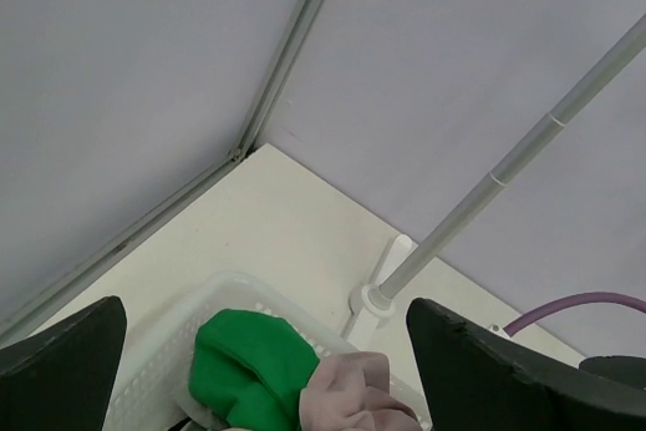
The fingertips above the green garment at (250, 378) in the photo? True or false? True.
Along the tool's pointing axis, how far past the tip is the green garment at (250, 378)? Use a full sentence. Ignoring sideways offset, the green garment at (250, 378) is ahead of the fingertips along the approach axis by 8.9 cm.
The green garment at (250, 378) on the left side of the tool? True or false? True.
